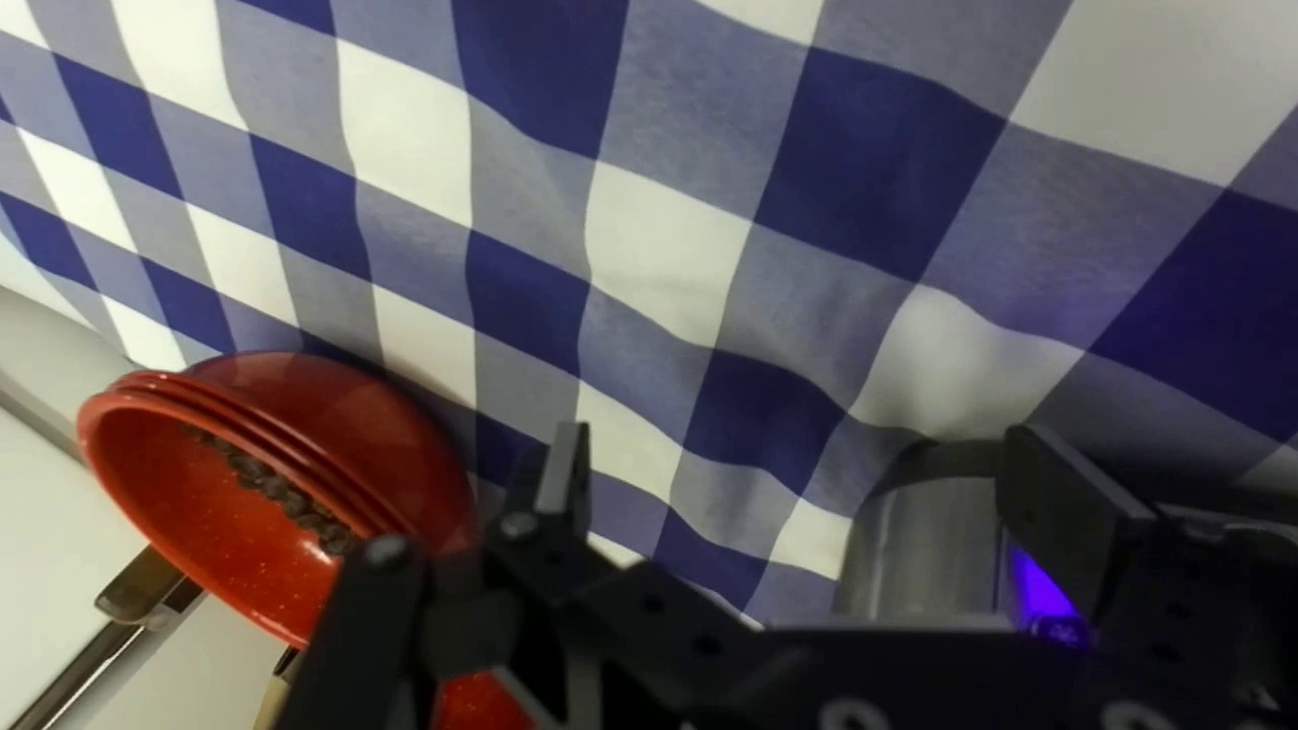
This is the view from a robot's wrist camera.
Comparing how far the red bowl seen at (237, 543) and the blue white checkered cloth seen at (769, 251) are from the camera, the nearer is the blue white checkered cloth.
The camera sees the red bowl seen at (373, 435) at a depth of 0.257 m.
